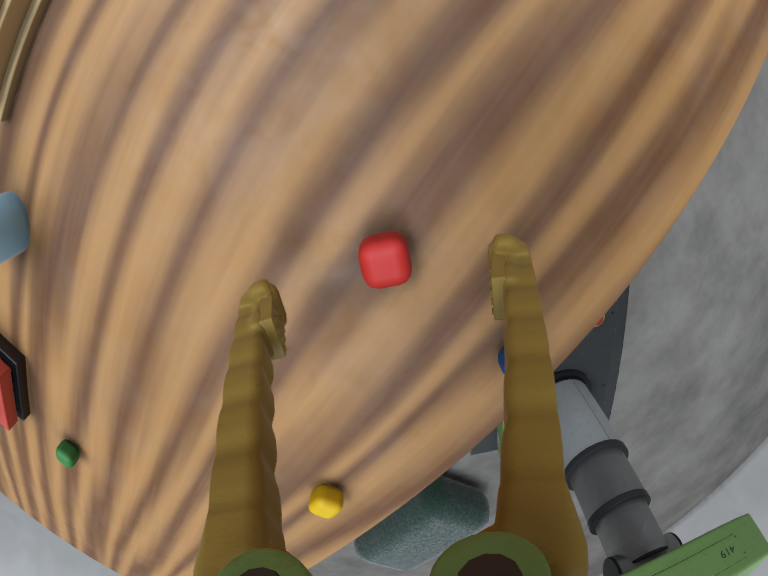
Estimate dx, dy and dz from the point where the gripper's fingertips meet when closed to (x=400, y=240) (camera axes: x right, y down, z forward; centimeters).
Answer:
(0.8, -2.0, 1.0)

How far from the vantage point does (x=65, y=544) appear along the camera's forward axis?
129.8cm

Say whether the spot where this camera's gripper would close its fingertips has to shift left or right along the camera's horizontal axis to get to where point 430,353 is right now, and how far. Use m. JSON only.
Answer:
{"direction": "right", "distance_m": 0.030}

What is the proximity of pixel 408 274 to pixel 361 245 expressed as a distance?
0.028 metres

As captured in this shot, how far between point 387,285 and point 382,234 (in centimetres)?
2.6

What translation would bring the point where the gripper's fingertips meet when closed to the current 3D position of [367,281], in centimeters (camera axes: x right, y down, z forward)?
(-0.8, 0.0, 1.6)

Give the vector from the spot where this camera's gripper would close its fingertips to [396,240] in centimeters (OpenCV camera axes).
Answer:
(0.6, -2.0, 0.9)

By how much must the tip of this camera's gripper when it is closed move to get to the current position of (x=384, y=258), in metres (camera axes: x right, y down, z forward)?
(0.000, -0.011, 0.008)

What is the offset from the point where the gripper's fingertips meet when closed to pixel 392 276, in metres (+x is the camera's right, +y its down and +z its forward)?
(0.004, -0.002, 0.011)

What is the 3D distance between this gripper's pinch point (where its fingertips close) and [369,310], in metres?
0.052

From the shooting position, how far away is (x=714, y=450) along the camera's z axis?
1484 mm

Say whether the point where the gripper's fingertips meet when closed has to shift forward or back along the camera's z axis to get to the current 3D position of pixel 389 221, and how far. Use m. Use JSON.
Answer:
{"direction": "forward", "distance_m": 0.027}

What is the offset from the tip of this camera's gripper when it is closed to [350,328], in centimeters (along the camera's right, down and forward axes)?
(-2.0, 2.8, 5.4)

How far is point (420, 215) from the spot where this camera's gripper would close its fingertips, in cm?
4.8

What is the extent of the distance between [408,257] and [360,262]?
24 mm

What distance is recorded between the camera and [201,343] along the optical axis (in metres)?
0.233

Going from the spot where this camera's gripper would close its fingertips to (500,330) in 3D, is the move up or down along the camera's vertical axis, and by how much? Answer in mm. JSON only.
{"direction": "down", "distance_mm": 30}

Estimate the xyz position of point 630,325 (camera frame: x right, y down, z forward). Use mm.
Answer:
(856, 130, 1110)

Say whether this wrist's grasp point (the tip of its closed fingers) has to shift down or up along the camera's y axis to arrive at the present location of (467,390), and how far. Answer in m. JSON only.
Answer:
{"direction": "down", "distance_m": 0.074}

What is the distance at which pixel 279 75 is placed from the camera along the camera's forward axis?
0.167m
